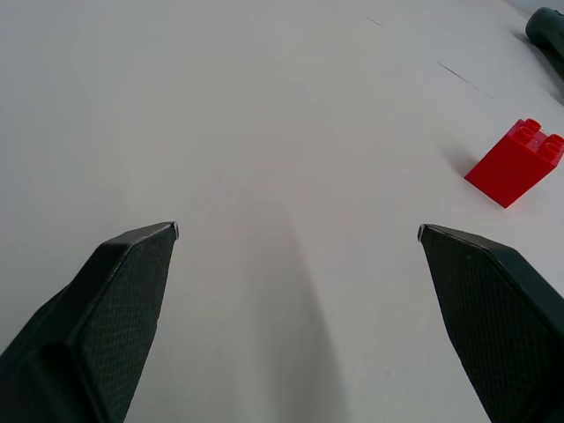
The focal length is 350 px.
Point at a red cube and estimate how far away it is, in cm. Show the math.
Location: (516, 161)
Edge pixels: (498, 142), (539, 181)
Size in pixels = √((539 - 498)² + (181 - 142)²) = 57 px
Real size ≈ 3.2 cm
Distance from the camera = focal length · real size / size in pixels = 350 · 3.2 / 57 = 19.6 cm
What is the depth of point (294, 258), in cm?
15.3
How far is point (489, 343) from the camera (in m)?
0.07
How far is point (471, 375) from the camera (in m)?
0.07
